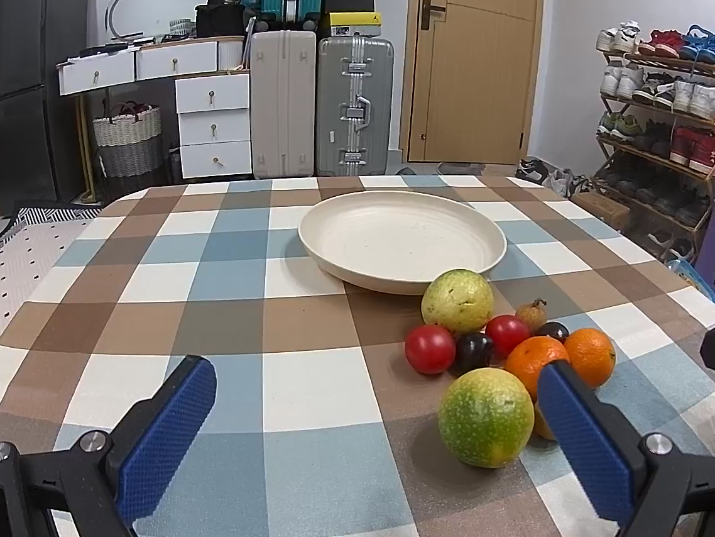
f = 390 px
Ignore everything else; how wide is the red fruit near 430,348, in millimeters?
31

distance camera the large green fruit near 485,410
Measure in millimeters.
157

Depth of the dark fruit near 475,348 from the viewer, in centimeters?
22.9

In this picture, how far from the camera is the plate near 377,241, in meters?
0.389

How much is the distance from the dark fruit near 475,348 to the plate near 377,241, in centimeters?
18.4

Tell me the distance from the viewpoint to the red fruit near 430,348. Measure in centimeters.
22.4

